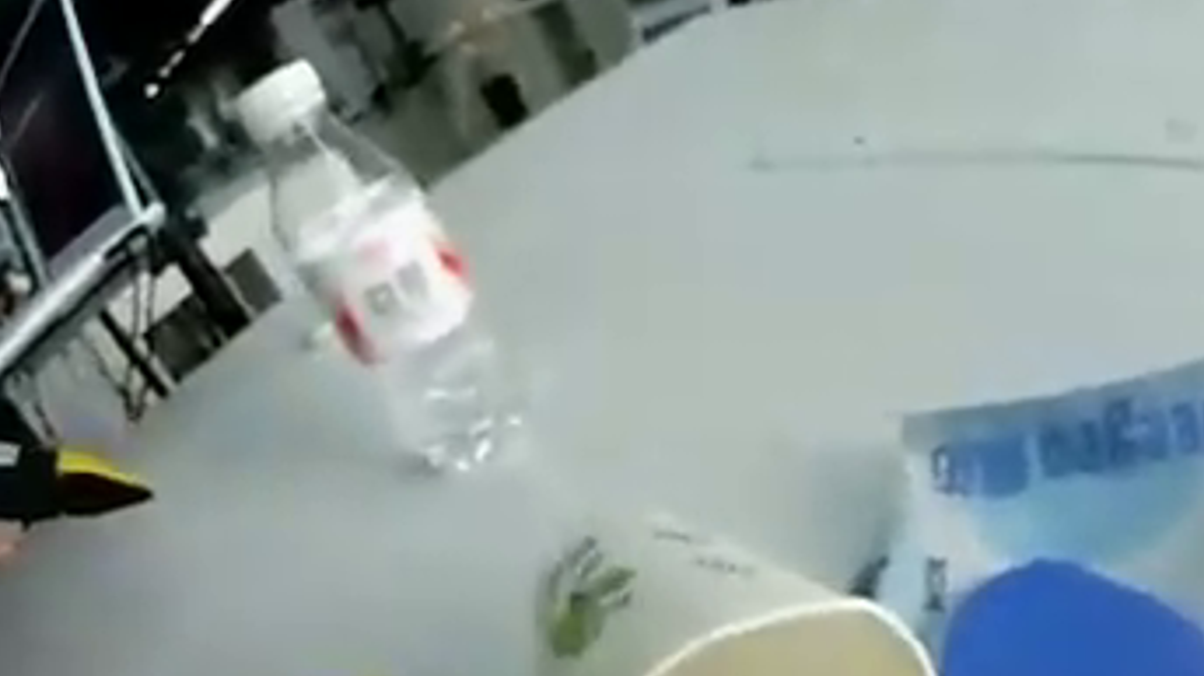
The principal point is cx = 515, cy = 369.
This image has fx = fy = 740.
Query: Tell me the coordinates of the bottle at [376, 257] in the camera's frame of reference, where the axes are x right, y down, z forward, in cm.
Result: (-6.5, -4.2, 25.8)
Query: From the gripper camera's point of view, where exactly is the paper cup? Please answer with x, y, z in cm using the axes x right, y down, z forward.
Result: (1.7, 3.8, 10.7)
